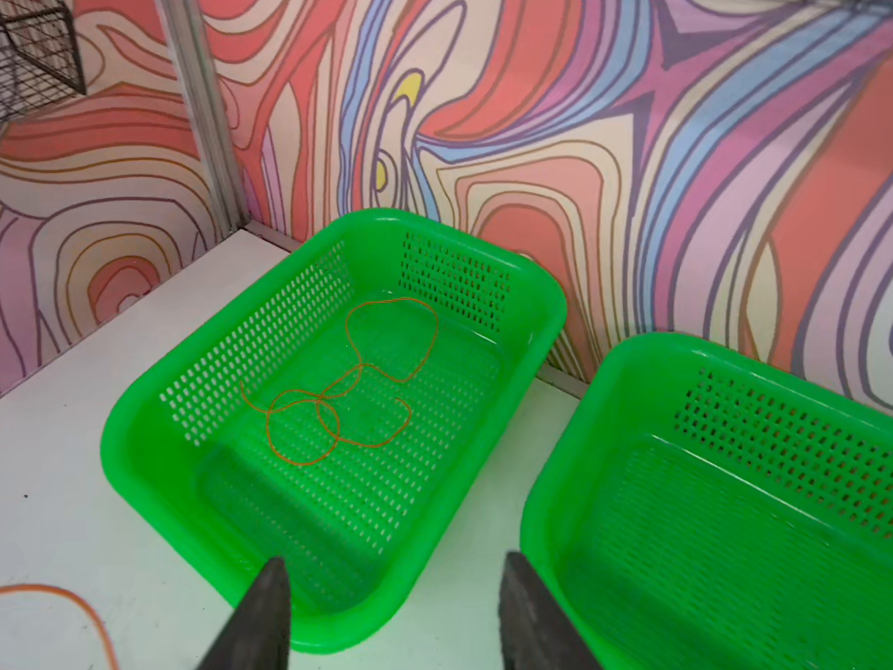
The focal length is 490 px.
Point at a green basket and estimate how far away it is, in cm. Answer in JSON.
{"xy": [353, 516], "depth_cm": 41.5}
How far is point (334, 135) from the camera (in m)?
0.575
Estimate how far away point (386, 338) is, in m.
0.551
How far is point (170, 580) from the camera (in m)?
0.392
